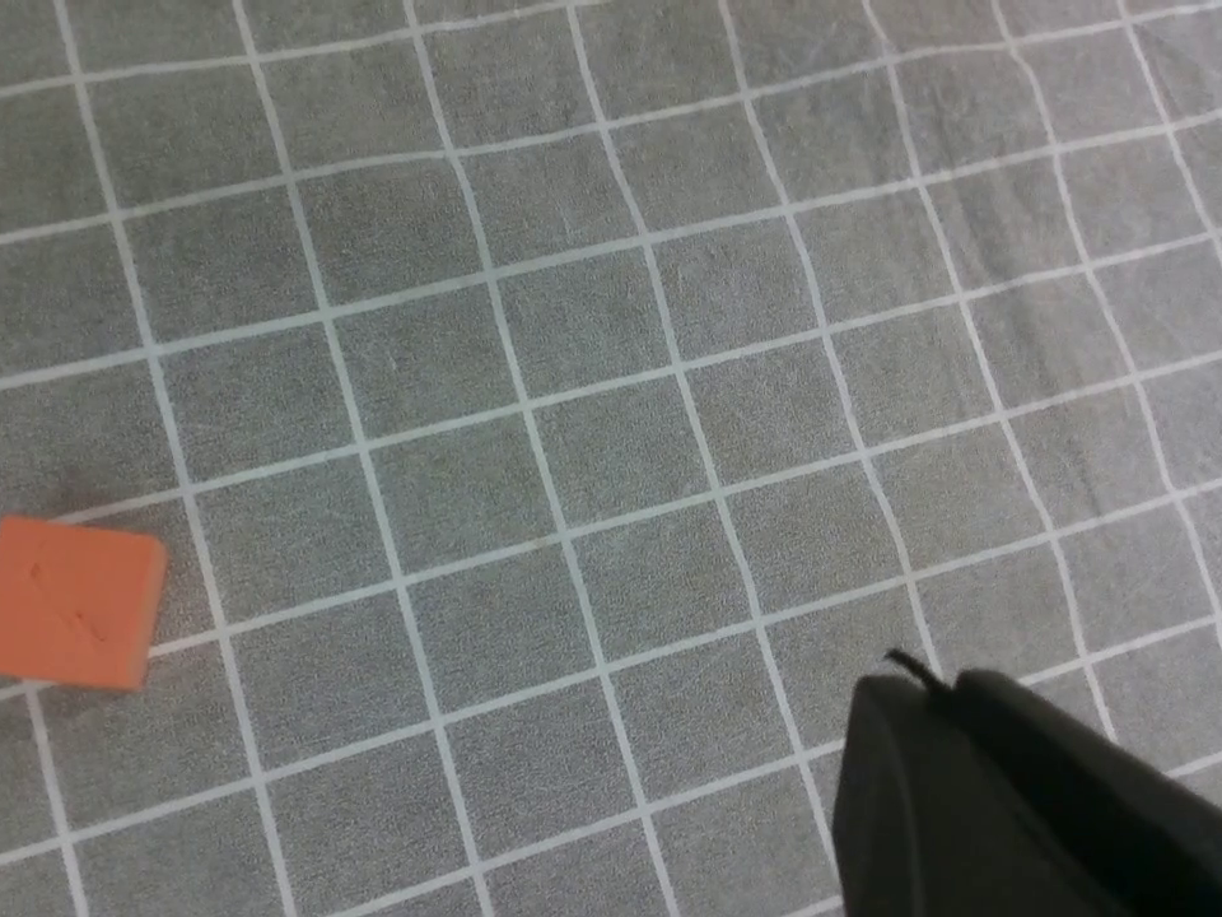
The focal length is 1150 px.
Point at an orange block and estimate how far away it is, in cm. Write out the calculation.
Location: (69, 604)
Endpoints: (55, 684), (82, 526)
Size in the image = sqrt((82 - 55)**2 + (684 - 526)**2) = 160 px
Actual size ~ 3.7 cm
Depth = focal length * actual size / size in the image = 1150 * 3.7 / 160 = 26.6 cm
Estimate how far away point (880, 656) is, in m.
0.34
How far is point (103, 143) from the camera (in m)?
0.32
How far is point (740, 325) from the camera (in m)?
0.35
